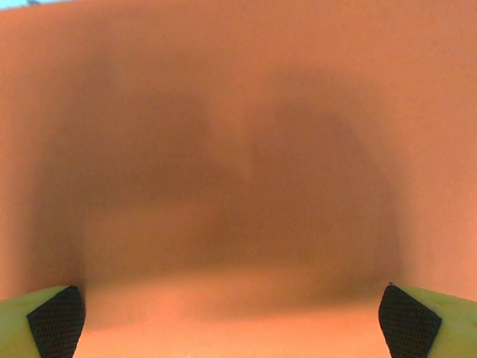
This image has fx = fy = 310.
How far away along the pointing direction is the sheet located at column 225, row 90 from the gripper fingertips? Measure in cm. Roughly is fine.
3
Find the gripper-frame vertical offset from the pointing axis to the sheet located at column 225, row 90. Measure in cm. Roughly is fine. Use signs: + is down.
-6
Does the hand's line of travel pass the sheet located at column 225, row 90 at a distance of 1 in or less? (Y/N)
N
